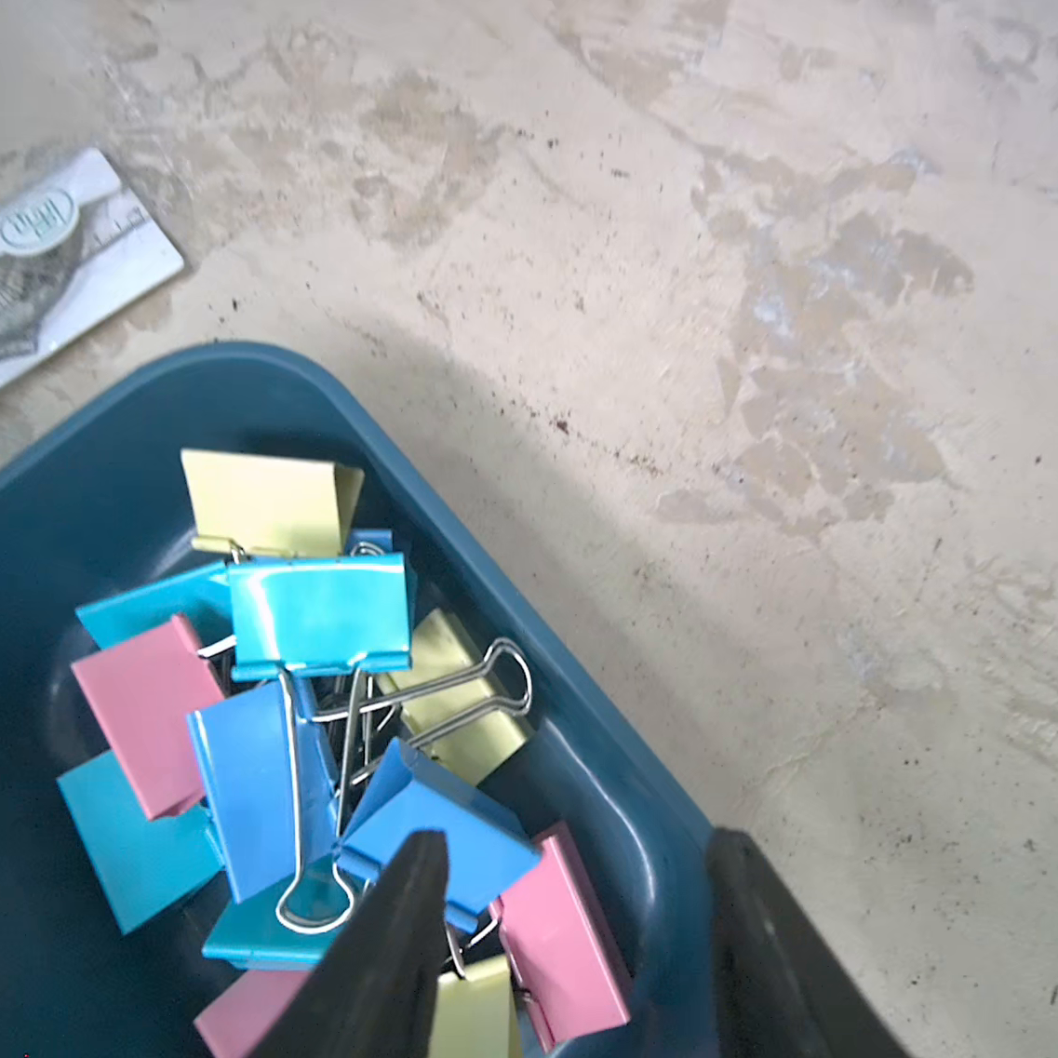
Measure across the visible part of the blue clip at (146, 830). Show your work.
True size ≈ 4.9 cm
Edges: (110, 751), (178, 901)
Size in pixels = √((178 − 110)² + (901 − 751)²) = 165 px
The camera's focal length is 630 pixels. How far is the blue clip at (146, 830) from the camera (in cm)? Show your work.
Depth = focal length × true size / size in pixels = 630 × 4.9 / 165 = 18.7 cm
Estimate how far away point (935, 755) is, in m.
0.223
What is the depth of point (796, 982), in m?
0.065
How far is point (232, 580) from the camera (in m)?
0.182
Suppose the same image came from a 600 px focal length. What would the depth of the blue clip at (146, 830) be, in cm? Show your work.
Depth = focal length × true size / size in pixels = 600 × 4.9 / 165 = 17.8 cm
